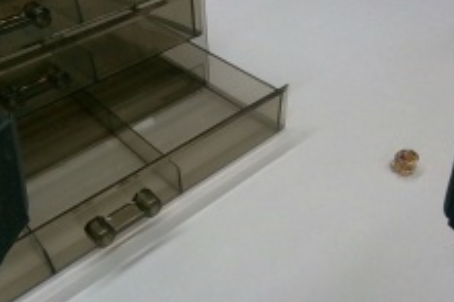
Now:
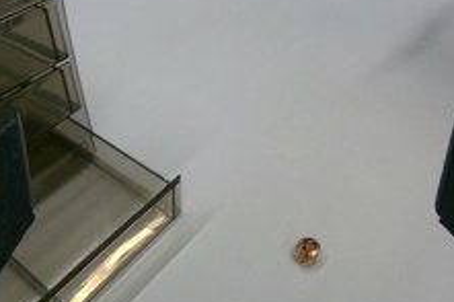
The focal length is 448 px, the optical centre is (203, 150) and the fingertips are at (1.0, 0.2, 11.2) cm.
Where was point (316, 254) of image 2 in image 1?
[414, 165]
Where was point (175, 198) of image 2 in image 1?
[281, 109]
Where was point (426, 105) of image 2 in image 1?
out of view
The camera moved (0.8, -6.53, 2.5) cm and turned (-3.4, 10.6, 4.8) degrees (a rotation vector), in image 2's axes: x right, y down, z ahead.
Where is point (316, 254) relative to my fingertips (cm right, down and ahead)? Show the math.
Same point in image 1: (414, 165)
Lens distortion: small
With the camera's turn undone = (414, 165) rotated by (3.4, -10.6, -4.8) degrees = (319, 125)
Shift in y = 125 - 254 = -129 px
Pixels from centre = 125 - 150 = -25 px
Depth = (focal length * move down - pixels from centre * move ahead) / shift = (448 * (-6.53) - (-25) * 2.5) / (-129) = (-2925.44 - (-62.5)) / (-129) = -2862.94 / (-129) = 22.2 cm
Right of the camera = (x - centre x) * depth / focal length = (316 - 203) * 22.2 / 448 = 5.6 cm
Down from the camera = (y - centre y) * depth / focal length = (254 - 150) * 22.2 / 448 = 5.2 cm
From the fingertips = (right, down, depth) - fingertips = (5.6, 5.2, 22.2) - (1.0, 0.2, 11.2) = (4.6, 5.0, 11.0) cm
If I closed now, would that point be between the fingertips? no
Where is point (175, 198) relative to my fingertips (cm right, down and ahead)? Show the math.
Same point in image 1: (281, 109)
Lens distortion: small
With the camera's turn undone = (281, 109) rotated by (3.4, -10.6, -4.8) degrees = (193, 80)
Shift in y = 80 - 198 = -118 px
Pixels from centre = 80 - 150 = -70 px
Depth = (focal length * move down - pixels from centre * move ahead) / shift = (448 * (-6.53) - (-70) * 2.5) / (-118) = (-2925.44 - (-175)) / (-118) = -2750.44 / (-118) = 23.3 cm
Right of the camera = (x - centre x) * depth / focal length = (175 - 203) * 23.3 / 448 = -1.5 cm
Down from the camera = (y - centre y) * depth / focal length = (198 - 150) * 23.3 / 448 = 2.5 cm
From the fingertips = (right, down, depth) - fingertips = (-1.5, 2.5, 23.3) - (1.0, 0.2, 11.2) = (-2.5, 2.3, 12.1) cm
If I closed now, would that point be between the fingertips? no
